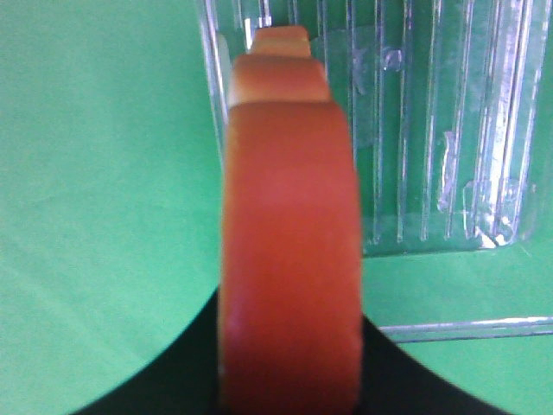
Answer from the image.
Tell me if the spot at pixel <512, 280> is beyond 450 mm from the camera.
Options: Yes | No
No
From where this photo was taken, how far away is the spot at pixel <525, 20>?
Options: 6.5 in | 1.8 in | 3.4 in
6.5 in
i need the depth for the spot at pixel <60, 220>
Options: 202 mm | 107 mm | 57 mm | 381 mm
202 mm
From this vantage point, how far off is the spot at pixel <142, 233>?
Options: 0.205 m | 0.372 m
0.205 m
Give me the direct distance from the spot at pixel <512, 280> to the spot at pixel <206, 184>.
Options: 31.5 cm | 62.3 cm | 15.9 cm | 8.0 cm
15.9 cm
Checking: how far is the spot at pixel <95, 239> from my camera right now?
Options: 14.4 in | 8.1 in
8.1 in
